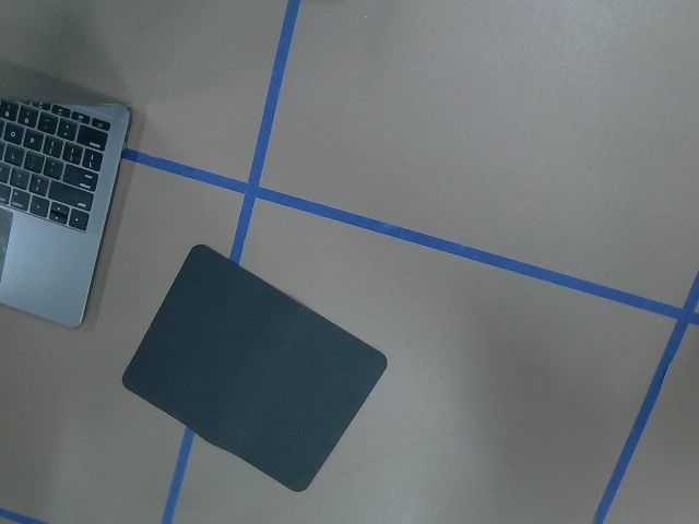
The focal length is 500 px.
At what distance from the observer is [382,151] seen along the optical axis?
0.434m

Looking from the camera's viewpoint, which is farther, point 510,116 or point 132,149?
point 132,149

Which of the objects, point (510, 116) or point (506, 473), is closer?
point (510, 116)

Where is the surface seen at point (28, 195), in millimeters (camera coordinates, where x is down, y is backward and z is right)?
(-59, -459, -293)

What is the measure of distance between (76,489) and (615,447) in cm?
53.0

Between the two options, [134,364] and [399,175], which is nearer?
[399,175]

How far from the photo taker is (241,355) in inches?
18.73

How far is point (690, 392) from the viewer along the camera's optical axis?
1.461 ft

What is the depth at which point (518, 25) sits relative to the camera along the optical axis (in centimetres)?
40.9

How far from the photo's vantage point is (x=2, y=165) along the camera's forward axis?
457 mm

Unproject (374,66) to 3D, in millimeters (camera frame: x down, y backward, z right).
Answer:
(-163, -424, 20)

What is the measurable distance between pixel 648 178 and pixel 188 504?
0.526m

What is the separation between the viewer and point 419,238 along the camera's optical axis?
0.444 metres

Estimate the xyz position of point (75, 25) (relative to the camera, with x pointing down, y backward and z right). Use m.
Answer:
(-0.206, -0.439, -0.240)

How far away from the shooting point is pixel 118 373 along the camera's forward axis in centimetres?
49.0

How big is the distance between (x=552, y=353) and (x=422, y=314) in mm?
120

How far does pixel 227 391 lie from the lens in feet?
1.584

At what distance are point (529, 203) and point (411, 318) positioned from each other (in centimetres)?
14.3

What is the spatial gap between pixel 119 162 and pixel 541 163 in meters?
0.366

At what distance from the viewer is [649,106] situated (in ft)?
1.345

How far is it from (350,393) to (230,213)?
20.0 cm
